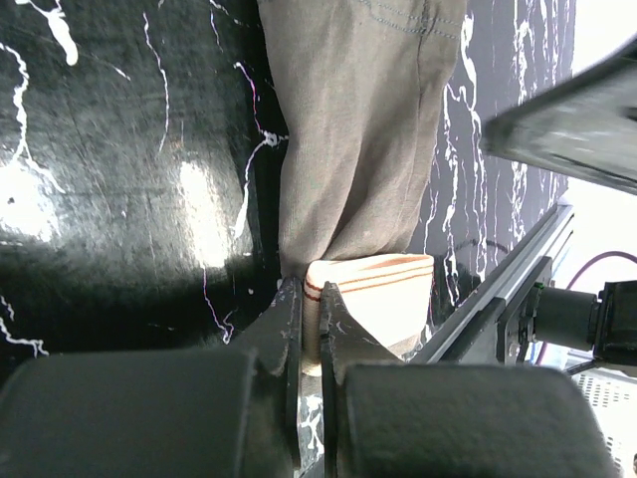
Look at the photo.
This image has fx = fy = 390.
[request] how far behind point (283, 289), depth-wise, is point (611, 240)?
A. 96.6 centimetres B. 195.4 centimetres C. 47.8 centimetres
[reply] C
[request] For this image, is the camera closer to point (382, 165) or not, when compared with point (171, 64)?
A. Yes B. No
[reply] B
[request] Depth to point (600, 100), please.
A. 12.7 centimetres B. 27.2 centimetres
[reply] A
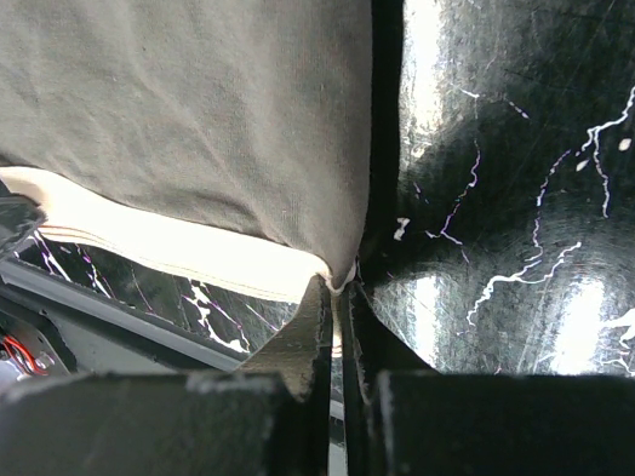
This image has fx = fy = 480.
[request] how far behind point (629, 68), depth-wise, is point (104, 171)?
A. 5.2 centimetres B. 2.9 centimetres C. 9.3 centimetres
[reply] C
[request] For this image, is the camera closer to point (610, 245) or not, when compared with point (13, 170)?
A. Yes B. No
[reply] A
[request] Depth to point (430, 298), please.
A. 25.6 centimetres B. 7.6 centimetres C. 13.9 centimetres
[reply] C
